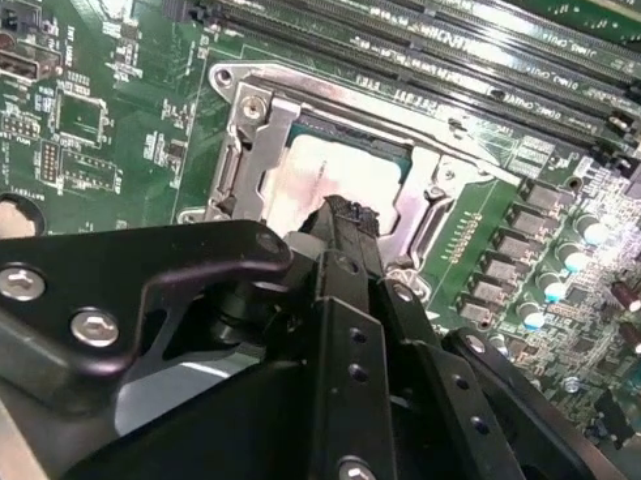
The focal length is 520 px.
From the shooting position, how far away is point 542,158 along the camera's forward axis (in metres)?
0.180

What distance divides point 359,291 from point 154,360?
1.82 inches

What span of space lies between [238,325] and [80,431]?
45mm

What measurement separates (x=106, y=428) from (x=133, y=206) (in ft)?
0.457

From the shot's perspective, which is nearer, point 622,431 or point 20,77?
point 20,77

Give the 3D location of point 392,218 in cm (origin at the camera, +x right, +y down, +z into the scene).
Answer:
(2.5, -0.8, 18.6)

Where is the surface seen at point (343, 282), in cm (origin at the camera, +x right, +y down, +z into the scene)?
(0.5, 1.0, 11.6)

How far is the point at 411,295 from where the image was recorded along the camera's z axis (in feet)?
0.420

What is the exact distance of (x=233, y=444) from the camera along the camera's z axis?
6.7 centimetres

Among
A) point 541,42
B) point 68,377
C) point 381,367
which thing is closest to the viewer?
point 68,377

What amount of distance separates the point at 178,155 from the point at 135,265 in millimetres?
109

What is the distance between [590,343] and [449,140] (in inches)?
4.36

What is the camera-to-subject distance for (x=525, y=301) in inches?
8.17

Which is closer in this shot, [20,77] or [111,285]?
[111,285]

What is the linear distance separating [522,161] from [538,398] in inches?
3.84

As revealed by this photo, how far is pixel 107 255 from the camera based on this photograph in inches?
3.24

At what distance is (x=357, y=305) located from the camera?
0.353ft

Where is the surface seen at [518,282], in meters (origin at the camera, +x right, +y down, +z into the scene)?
(0.077, 0.017, 0.204)

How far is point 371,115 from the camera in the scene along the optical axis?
17.2 centimetres

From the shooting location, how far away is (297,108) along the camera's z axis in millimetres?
168

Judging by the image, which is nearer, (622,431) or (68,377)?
(68,377)

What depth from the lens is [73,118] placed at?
179 mm

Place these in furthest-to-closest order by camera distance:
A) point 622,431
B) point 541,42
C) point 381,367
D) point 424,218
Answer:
point 622,431, point 424,218, point 541,42, point 381,367
